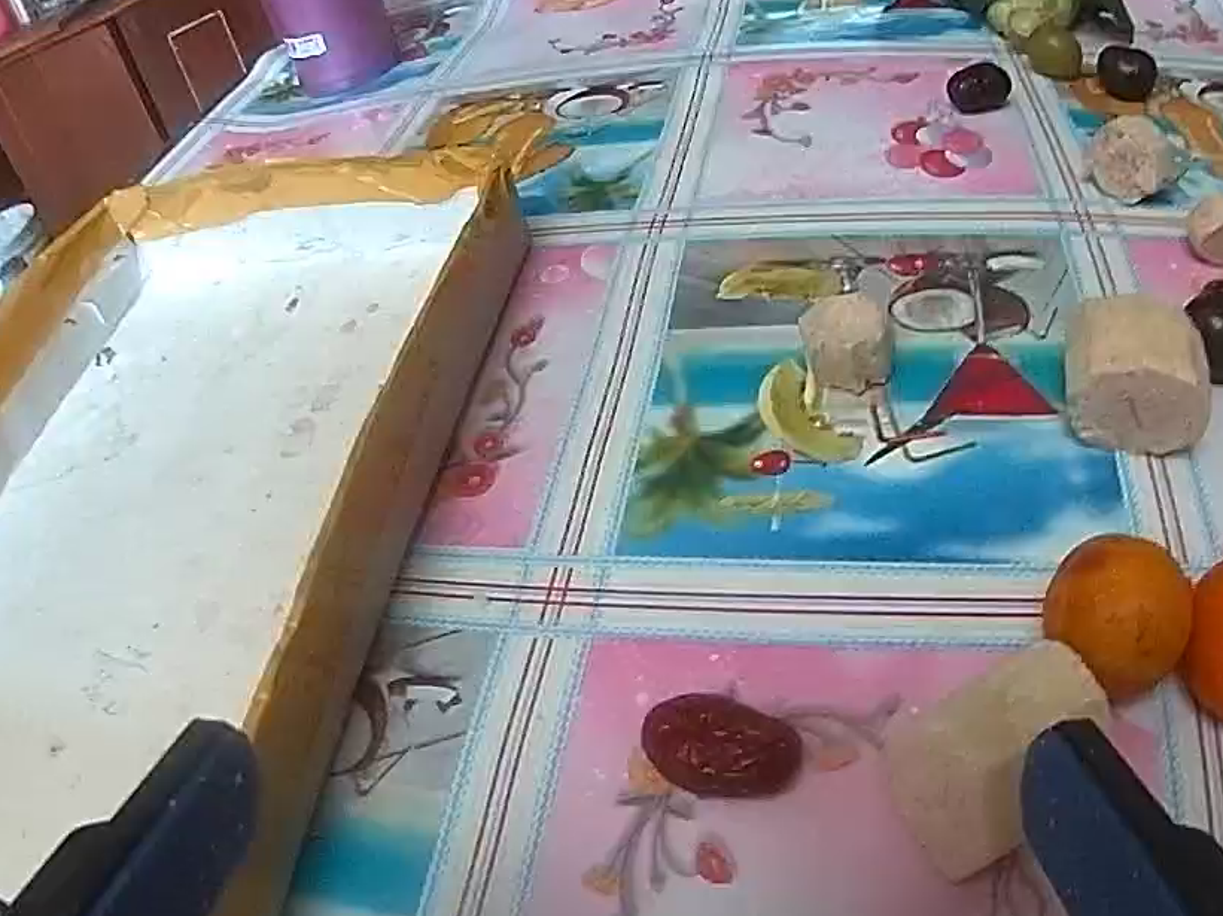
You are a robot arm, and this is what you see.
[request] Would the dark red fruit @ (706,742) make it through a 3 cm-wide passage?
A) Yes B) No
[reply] A
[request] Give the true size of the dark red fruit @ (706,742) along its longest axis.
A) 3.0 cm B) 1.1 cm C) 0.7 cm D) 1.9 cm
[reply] A
